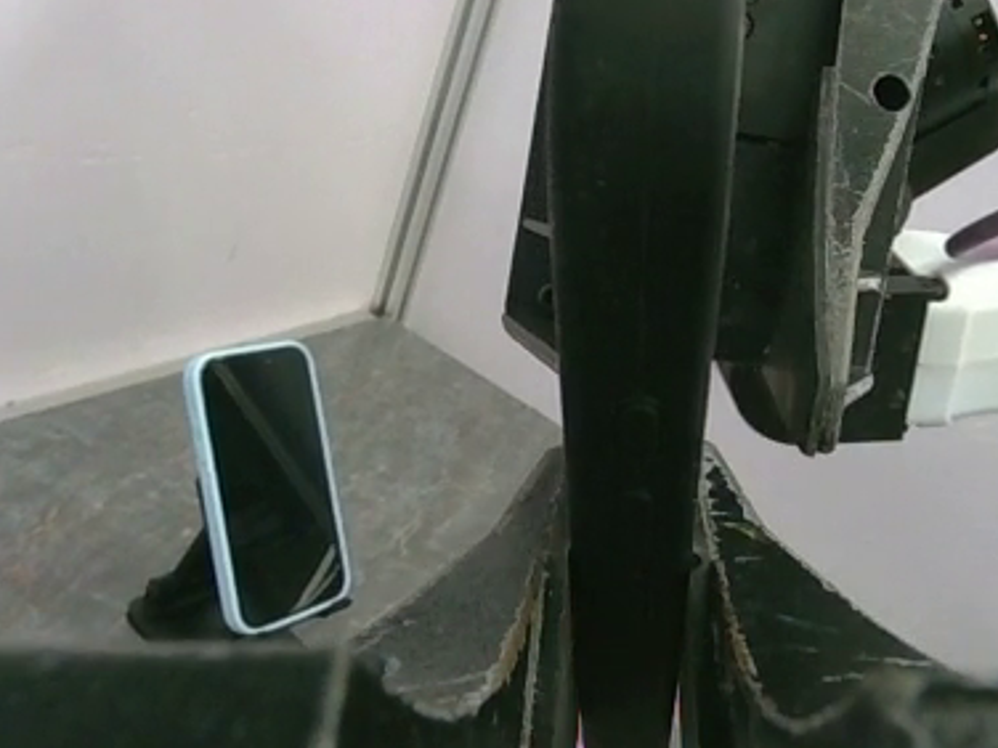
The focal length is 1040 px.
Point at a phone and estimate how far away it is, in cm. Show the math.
Location: (253, 399)
Edges: (241, 348), (294, 624)
Size in pixels = √((294 - 241)² + (624 - 348)²) = 281 px
Actual size ≈ 15.2 cm
Distance from the camera = focal length × actual size / size in pixels = 1040 × 15.2 / 281 = 56.3 cm
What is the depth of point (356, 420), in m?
0.873
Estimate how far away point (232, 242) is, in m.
0.877
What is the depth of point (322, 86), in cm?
87.7
